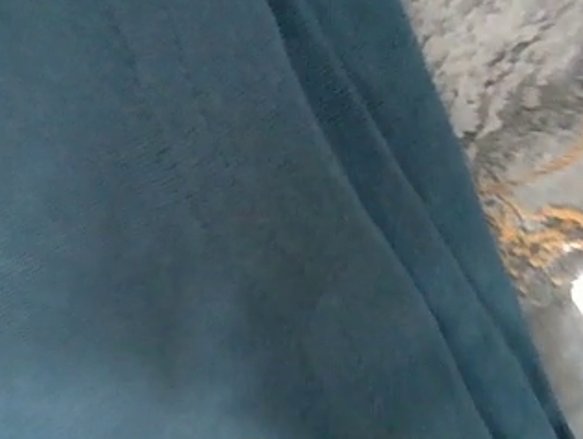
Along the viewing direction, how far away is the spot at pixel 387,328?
4.1 inches
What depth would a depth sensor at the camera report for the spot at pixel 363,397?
4.2 inches
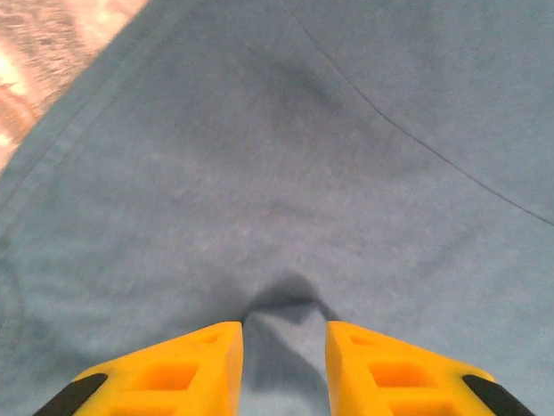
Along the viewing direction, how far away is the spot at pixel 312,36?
4.9 inches
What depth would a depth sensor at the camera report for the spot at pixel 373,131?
5.3 inches
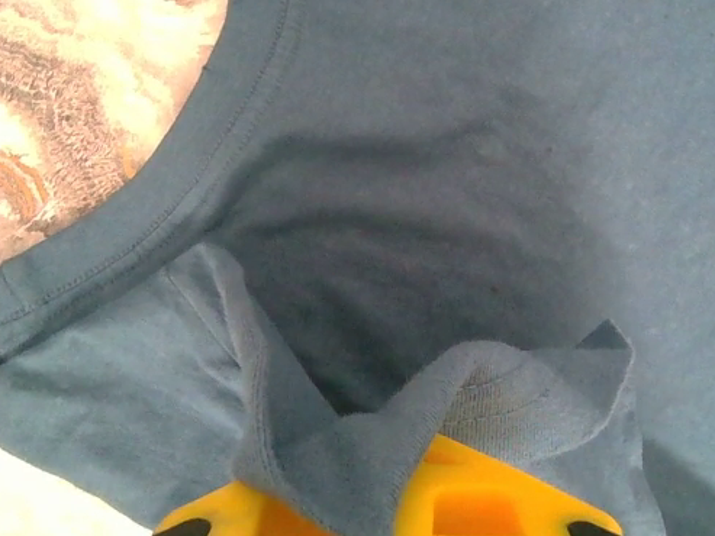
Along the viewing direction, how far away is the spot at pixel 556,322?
9.2 inches
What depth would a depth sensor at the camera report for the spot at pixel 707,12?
8.5 inches
